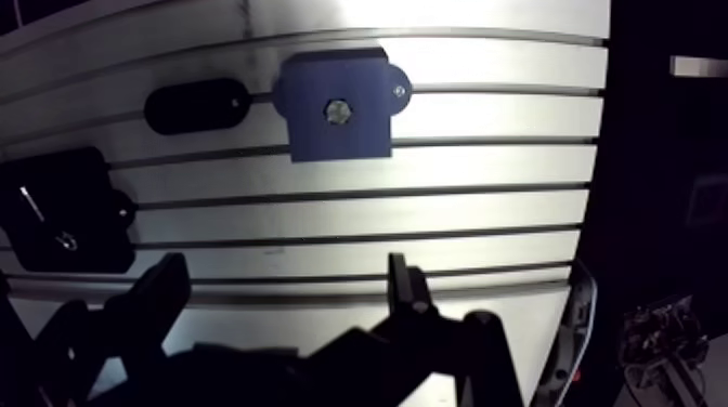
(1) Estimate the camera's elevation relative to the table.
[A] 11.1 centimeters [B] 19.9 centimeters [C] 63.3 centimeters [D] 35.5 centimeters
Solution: [D] 35.5 centimeters
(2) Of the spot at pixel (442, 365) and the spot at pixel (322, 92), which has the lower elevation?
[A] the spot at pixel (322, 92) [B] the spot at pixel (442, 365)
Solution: [A] the spot at pixel (322, 92)
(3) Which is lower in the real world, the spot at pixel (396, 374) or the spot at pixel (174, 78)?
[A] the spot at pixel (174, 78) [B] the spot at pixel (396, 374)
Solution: [A] the spot at pixel (174, 78)
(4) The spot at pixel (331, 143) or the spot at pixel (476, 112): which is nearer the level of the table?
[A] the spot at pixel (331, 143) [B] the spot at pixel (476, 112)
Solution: [B] the spot at pixel (476, 112)
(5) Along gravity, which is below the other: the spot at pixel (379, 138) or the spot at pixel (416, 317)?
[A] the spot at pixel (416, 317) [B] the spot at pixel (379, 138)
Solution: [B] the spot at pixel (379, 138)
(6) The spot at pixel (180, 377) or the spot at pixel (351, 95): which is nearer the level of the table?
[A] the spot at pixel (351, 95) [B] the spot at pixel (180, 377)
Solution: [A] the spot at pixel (351, 95)
